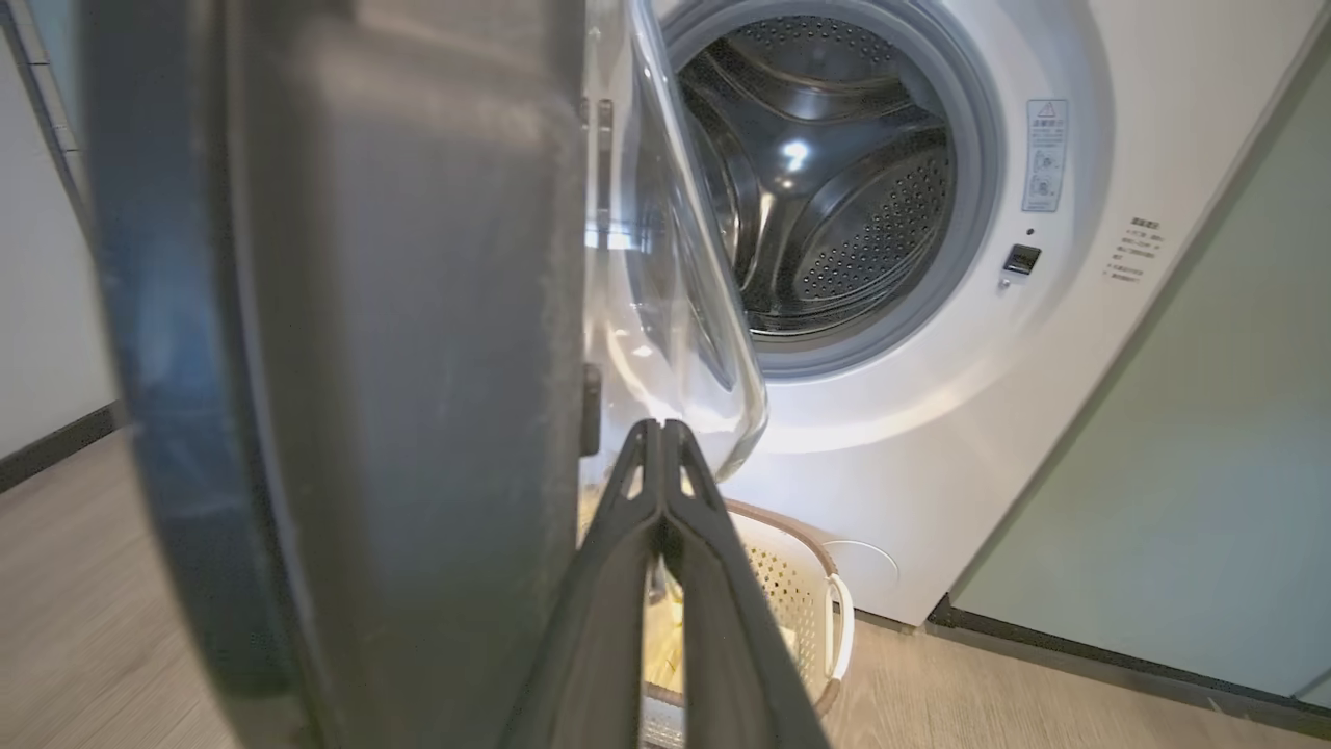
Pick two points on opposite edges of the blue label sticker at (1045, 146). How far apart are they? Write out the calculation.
True size ≈ 7.9 cm
Endpoints: (1043, 211), (1048, 100)
Apparent size = √((1048 - 1043)² + (211 - 100)²) = 111 px
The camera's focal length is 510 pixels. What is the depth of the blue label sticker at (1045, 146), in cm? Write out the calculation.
Depth = focal length × true size / apparent size = 510 × 7.9 / 111 = 36.3 cm
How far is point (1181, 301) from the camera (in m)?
0.370
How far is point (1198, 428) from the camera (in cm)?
41.3
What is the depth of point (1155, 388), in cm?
40.8
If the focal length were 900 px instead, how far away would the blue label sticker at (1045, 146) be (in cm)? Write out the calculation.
Depth = focal length × true size / apparent size = 900 × 7.9 / 111 = 64.1 cm
